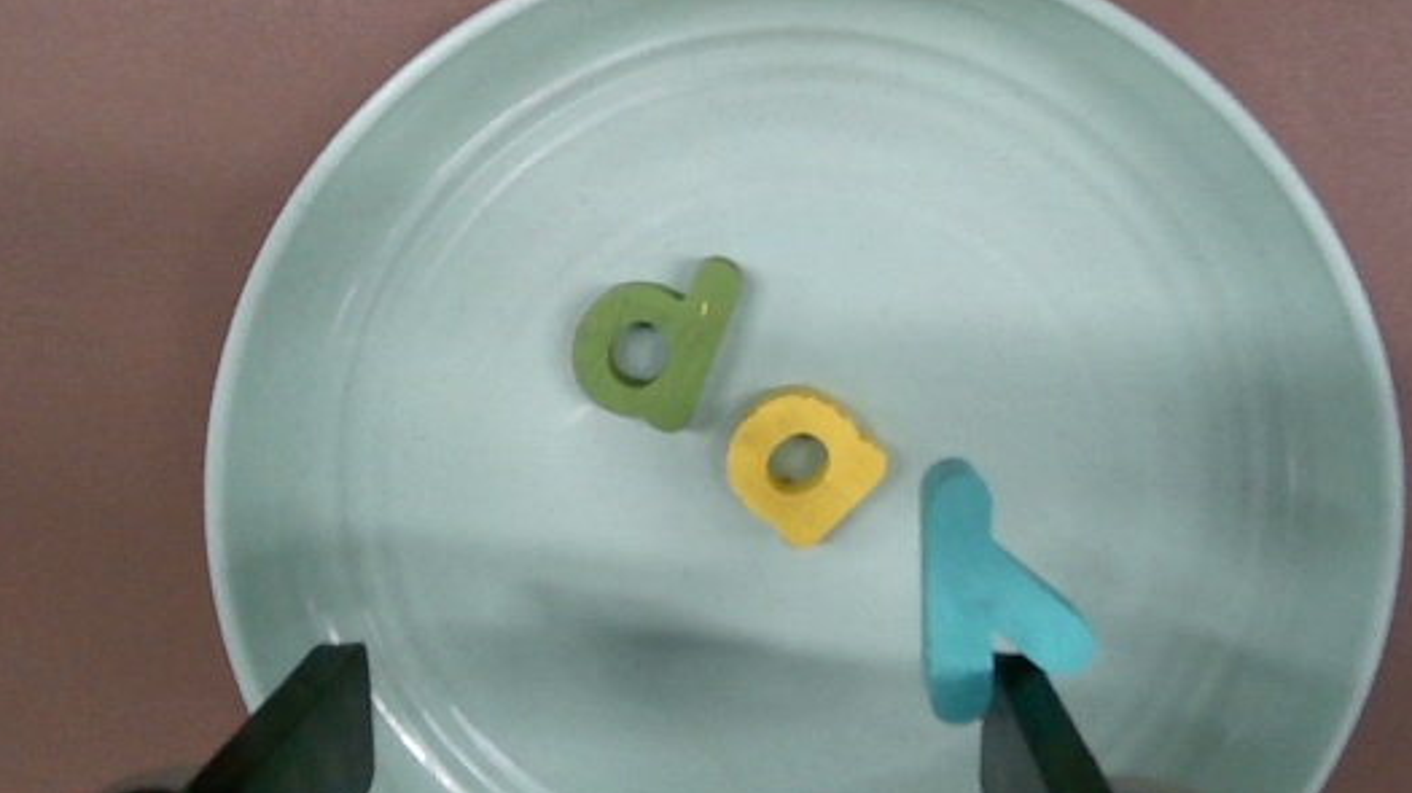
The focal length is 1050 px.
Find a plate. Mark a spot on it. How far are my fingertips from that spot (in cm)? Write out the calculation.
Where the fingertips would meet: pixel (686, 676), depth: about 16.4 cm
Plate: pixel (1007, 227), depth: about 18.6 cm
Forward = object depth - fingertip depth = 18.6 - 16.4 = 2.2 cm
Right of the fingertips: about 5.6 cm
Down from the fingertips: about -7.2 cm
Total distance = sqrt(forward^2 + right^2 + down^2) = sqrt(2.2^2 + 5.6^2 + (-7.2)^2) = 9.4 cm
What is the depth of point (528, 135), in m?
0.182
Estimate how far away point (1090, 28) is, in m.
0.168
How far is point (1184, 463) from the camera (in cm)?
18.8
